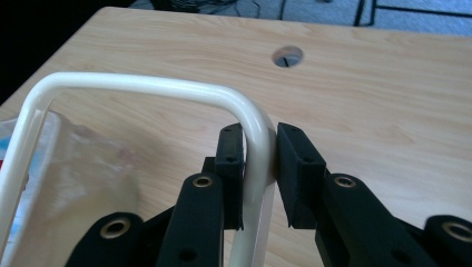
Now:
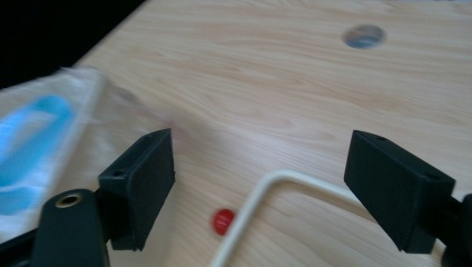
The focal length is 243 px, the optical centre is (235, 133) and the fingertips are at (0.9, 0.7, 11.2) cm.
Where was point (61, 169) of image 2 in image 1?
[32, 206]
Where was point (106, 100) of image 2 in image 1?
[66, 140]
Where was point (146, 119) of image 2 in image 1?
[103, 150]
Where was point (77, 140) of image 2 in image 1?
[43, 179]
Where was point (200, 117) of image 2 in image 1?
[154, 134]
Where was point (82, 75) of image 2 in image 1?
[45, 118]
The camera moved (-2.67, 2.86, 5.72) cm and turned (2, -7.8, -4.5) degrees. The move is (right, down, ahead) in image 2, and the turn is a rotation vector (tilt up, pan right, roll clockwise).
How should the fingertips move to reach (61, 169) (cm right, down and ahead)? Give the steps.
Same point in image 1: (32, 206)
Lens distortion: small
Corrected for the turn = (32, 206) rotated by (-2, 7.8, 4.5) degrees = (76, 194)
Shift in y = 194 − 169 = 25 px
Pixels from centre = 194 − 133 = 61 px
Depth = (focal length × move down − pixels from centre × move ahead) ÷ shift = (243 × 2.86 − 61 × 5.72) ÷ 25 = (694.98 − 348.92) ÷ 25 = 346.06 ÷ 25 = 13.8 cm
Right of the camera = (x − centre x) × depth ÷ focal length = (61 − 235) × 13.8 ÷ 243 = -9.9 cm
Down from the camera = (y − centre y) × depth ÷ focal length = (169 − 133) × 13.8 ÷ 243 = 2.0 cm
Offset = (right, down, depth) − fingertips = (-9.9, 2.0, 13.8) − (0.9, 0.7, 11.2) = (-10.8, 1.3, 2.6) cm
Between the fingers? no
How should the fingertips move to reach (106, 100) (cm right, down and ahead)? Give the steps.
Same point in image 1: (66, 140)
Lens distortion: small
Corrected for the turn = (66, 140) rotated by (-2, 7.8, 4.5) degrees = (111, 137)
Shift in y = 137 − 100 = 37 px
Pixels from centre = 137 − 133 = 4 px
Depth = (focal length × move down − pixels from centre × move ahead) ÷ shift = (243 × 2.86 − 4 × 5.72) ÷ 37 = (694.98 − 22.88) ÷ 37 = 672.1 ÷ 37 = 18.2 cm
Right of the camera = (x − centre x) × depth ÷ focal length = (106 − 235) × 18.2 ÷ 243 = -9.7 cm
Down from the camera = (y − centre y) × depth ÷ focal length = (100 − 133) × 18.2 ÷ 243 = -2.5 cm
Offset = (right, down, depth) − fingertips = (-9.7, -2.5, 18.2) − (0.9, 0.7, 11.2) = (-10.6, -3.2, 7.0) cm
Between the fingers? no
